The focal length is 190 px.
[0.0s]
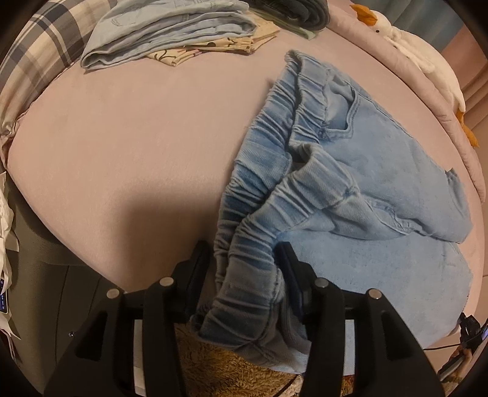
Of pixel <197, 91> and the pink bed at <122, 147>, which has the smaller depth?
In the depth comparison of pixel <197, 91> and the pink bed at <122, 147>, the closer one is the pink bed at <122, 147>.
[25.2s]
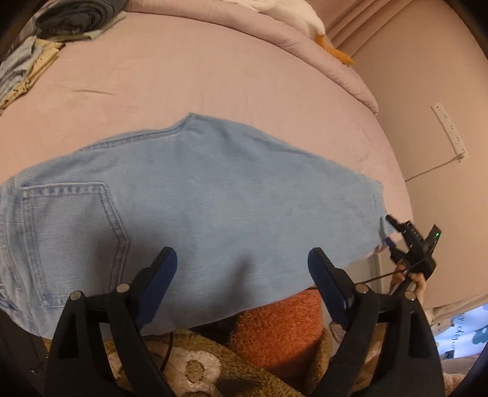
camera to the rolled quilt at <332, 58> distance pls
The estimated depth of the rolled quilt at <332, 58> from the camera is 57.2 cm.
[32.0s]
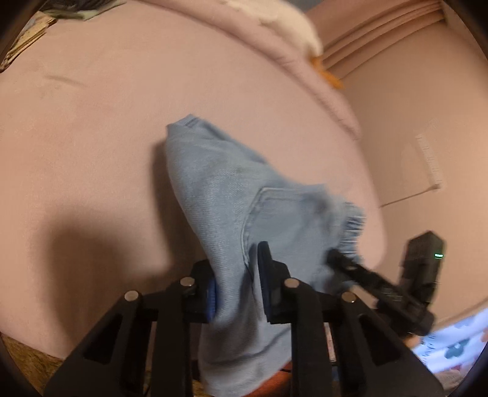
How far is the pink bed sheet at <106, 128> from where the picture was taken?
The distance between the camera and the pink bed sheet at <106, 128> comes out to 13.1 cm.
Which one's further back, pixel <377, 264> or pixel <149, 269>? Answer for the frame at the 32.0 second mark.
Of pixel <377, 264> and pixel <149, 269>, the more remote from the camera is pixel <377, 264>.
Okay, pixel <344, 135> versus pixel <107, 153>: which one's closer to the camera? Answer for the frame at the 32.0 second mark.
Checking pixel <344, 135> against pixel <107, 153>, the one with less depth is pixel <107, 153>.
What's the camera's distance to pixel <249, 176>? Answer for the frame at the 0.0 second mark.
The depth of pixel <249, 176> is 9.8 cm.
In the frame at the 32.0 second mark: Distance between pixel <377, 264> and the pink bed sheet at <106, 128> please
The direct distance between pixel <377, 264> and the pink bed sheet at <106, 128> works out to 77.4 cm.
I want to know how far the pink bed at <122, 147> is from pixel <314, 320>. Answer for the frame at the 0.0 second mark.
Taking depth into account, the pink bed at <122, 147> and pixel <314, 320> are 16.1 cm apart.
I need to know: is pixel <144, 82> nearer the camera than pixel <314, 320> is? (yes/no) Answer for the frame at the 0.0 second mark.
no
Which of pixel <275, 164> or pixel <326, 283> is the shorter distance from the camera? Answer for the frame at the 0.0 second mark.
Between pixel <275, 164> and pixel <326, 283>, the lens is nearest to pixel <326, 283>.
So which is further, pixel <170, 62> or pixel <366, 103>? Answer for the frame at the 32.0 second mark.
For pixel <170, 62> versus pixel <366, 103>, the deeper object is pixel <366, 103>.
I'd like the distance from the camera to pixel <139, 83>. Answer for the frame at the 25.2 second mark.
The distance between the lens and pixel <139, 83> is 19.1 cm.
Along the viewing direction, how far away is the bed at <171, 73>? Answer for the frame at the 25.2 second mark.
The distance between the camera and the bed at <171, 73> comes out to 22.3 cm.
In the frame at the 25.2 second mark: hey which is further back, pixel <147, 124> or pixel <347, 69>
Between pixel <147, 124> and pixel <347, 69>, the one lying at greater depth is pixel <347, 69>.
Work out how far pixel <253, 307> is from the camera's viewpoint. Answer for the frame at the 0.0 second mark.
Measured from the camera, pixel <253, 307> is 7.1 cm away.
